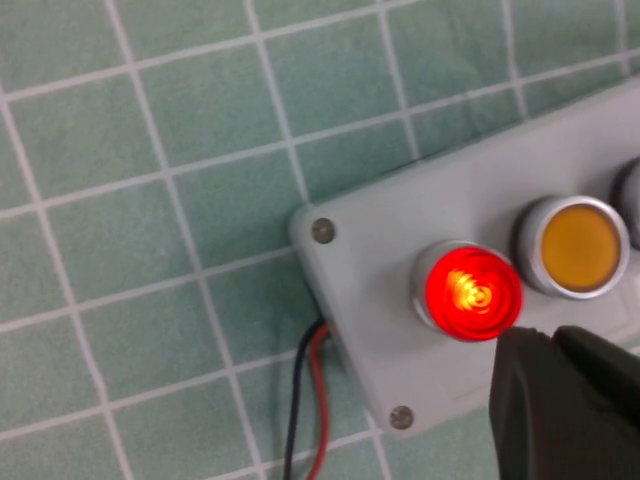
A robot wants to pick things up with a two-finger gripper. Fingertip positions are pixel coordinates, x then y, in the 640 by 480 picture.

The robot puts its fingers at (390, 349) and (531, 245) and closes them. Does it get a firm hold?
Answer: Yes

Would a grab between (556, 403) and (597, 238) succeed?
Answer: No

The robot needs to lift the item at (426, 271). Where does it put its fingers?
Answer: [[433, 372], [477, 204]]

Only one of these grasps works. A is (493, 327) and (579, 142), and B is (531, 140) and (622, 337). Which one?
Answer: B

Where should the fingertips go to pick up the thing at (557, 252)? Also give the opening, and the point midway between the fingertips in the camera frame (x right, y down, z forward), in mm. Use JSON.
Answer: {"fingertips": [[557, 337], [567, 157]], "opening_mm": 51, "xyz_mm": [71, 0, 174]}

